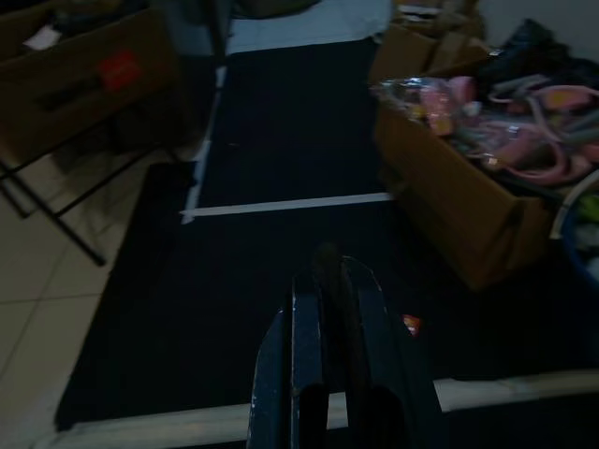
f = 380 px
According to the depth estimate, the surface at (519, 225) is 71.8 cm from the camera.
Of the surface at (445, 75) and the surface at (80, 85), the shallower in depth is the surface at (80, 85).
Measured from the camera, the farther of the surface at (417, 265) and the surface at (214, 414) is the surface at (417, 265).
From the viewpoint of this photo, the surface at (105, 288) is 108.0 cm away.
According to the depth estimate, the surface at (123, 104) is 95.1 cm from the camera.
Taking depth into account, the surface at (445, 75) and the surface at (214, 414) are 101.4 cm apart.
